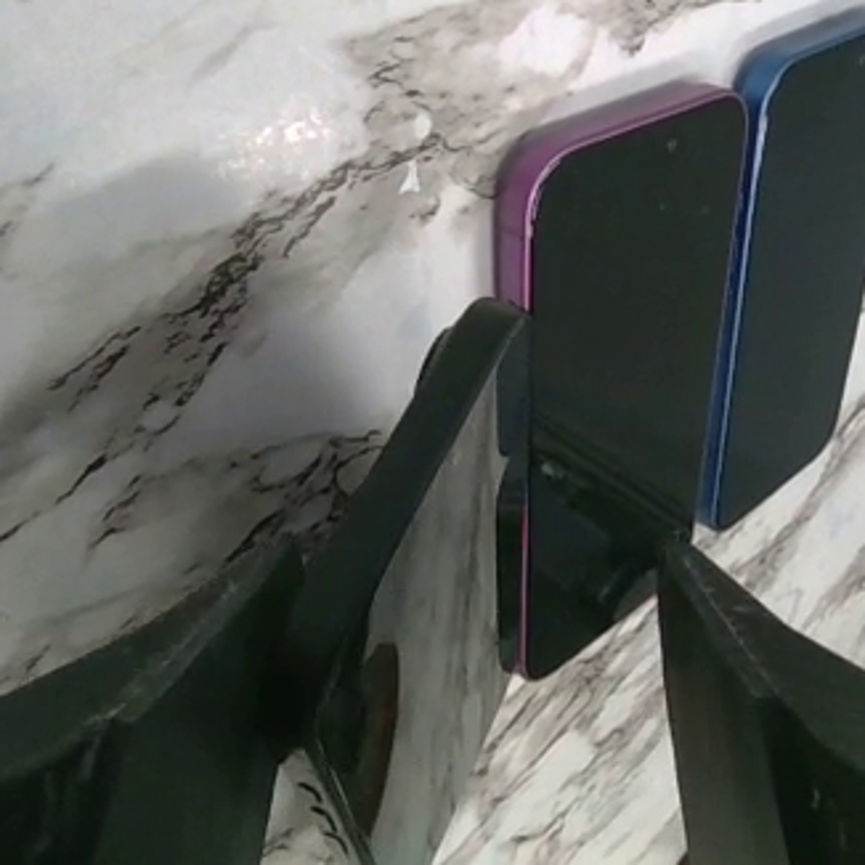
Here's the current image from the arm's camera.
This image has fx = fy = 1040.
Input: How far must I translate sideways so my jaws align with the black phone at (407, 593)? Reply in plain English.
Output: Around 1.0 cm left.
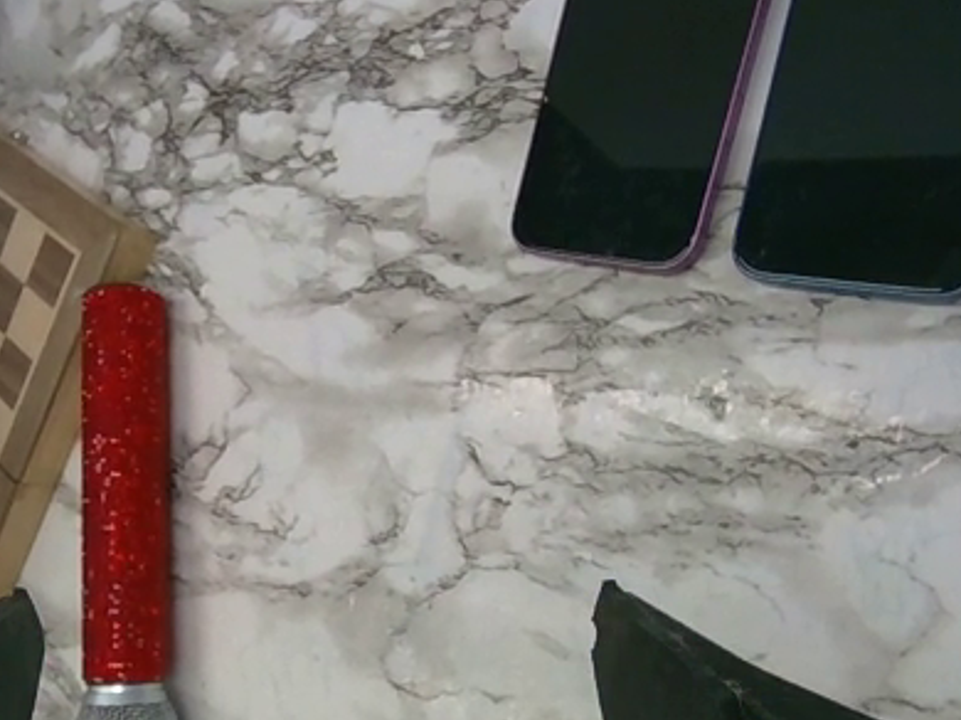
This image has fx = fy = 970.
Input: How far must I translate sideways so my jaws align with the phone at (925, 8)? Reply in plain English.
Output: Around 17.0 cm right.
